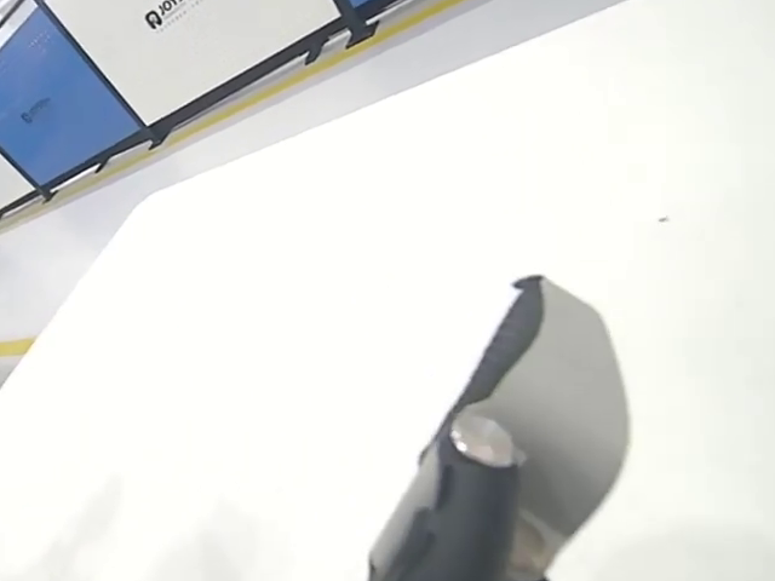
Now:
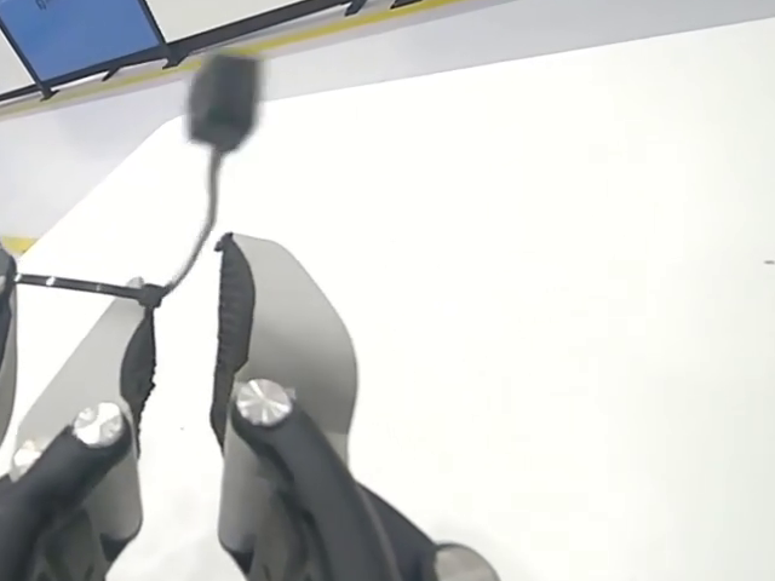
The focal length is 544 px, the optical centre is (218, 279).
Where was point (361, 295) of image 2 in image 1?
[313, 327]
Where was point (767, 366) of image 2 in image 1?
[666, 314]
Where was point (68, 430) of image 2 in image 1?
moved
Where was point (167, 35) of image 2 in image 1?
[146, 119]
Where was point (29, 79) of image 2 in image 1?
[29, 186]
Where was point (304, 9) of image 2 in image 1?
[267, 67]
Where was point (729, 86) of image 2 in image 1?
[604, 62]
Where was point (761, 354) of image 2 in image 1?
[659, 303]
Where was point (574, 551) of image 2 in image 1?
hidden
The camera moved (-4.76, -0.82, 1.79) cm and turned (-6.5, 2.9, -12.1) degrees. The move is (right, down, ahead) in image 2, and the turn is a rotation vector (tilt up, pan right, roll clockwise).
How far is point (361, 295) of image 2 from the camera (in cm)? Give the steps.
Match in image 1: (313, 327)
Lens distortion: small
Corrected for the turn = (313, 327) rotated by (6.5, -2.9, 12.1) degrees = (279, 281)
Parallax in x = 279 − 361 = -82 px
Pixels from centre = 279 − 218 = 61 px
Depth = (focal length × move right − pixels from centre × move ahead) / parallax = (544 × (-4.76) − 61 × 1.79) / (-82) = (-2589.44 − 109.19) / (-82) = -2698.63 / (-82) = 32.9 cm
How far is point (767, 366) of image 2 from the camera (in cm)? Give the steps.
Match in image 1: (666, 314)
Lens distortion: small
Corrected for the turn = (666, 314) rotated by (6.5, -2.9, 12.1) degrees = (608, 338)
Parallax in x = 608 − 767 = -159 px
Pixels from centre = 608 − 218 = 390 px
Depth = (focal length × move right − pixels from centre × move ahead) / parallax = (544 × (-4.76) − 390 × 1.79) / (-159) = (-2589.44 − 698.1) / (-159) = -3287.54 / (-159) = 20.7 cm
